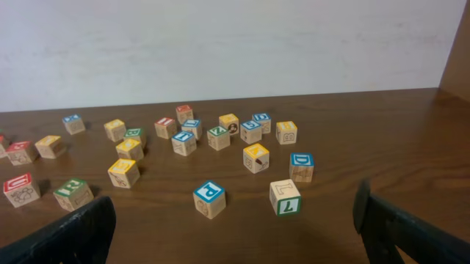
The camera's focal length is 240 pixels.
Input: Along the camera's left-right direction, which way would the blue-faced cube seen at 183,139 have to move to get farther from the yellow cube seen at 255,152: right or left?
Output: left
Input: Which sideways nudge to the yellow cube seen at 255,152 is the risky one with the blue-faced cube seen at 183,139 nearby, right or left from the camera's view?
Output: left
